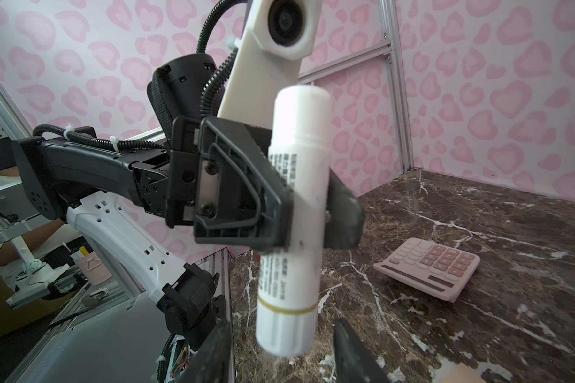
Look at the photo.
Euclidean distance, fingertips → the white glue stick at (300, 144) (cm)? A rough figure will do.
7 cm
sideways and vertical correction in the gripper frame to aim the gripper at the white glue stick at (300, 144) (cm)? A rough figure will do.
right 1 cm, then up 7 cm
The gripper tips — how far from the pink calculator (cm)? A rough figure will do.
39 cm
